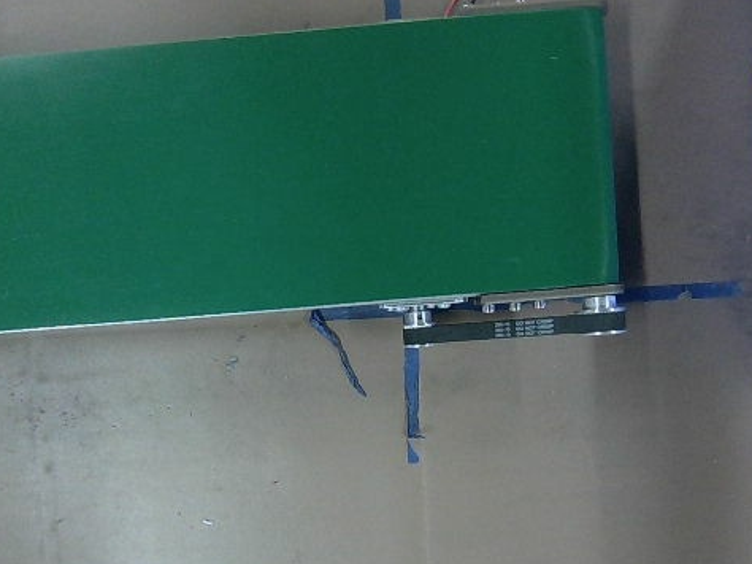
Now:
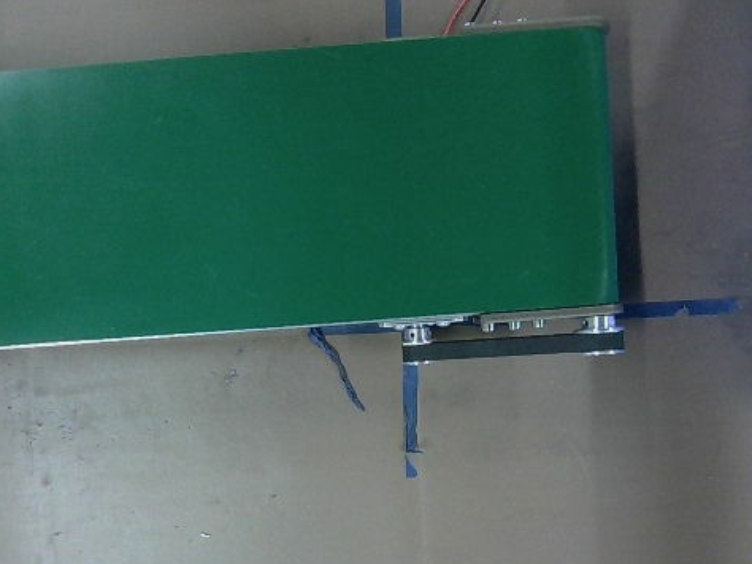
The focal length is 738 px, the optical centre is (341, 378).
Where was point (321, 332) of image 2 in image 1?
[322, 317]
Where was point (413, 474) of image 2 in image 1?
[414, 459]
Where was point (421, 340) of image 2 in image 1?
[422, 323]
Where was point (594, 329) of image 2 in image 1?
[595, 309]
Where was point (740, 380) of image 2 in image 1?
[743, 363]
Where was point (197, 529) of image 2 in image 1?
[199, 516]
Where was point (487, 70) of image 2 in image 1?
[486, 51]
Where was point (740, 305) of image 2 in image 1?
[742, 288]
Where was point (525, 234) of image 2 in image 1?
[526, 214]
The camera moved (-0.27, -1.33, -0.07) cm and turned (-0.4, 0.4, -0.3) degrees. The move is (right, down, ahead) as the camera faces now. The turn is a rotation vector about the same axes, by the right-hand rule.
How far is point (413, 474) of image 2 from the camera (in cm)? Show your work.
Same point in image 1: (414, 459)
Lens distortion: small
Without the rotation = (414, 459) rotated by (0.4, -0.4, 0.3) degrees = (408, 454)
Disparity in y = 454 − 474 = -20 px
Pixels from centre = 454 − 378 = 76 px
Depth = (focal length × move down − pixels from centre × move ahead) / disparity = (738 × (-1.33) − 76 × (-0.07)) / (-20) = (-981.54 − (-5.32)) / (-20) = -976.22 / (-20) = 48.8 cm
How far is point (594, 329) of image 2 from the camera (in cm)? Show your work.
Same point in image 1: (595, 309)
Lens distortion: small
Without the rotation = (595, 309) rotated by (0.4, -0.4, 0.3) degrees = (590, 305)
Disparity in y = 305 − 329 = -24 px
Pixels from centre = 305 − 378 = -73 px
Depth = (focal length × move down − pixels from centre × move ahead) / disparity = (738 × (-1.33) − (-73) × (-0.07)) / (-24) = (-981.54 − 5.11) / (-24) = -986.65 / (-24) = 41.1 cm
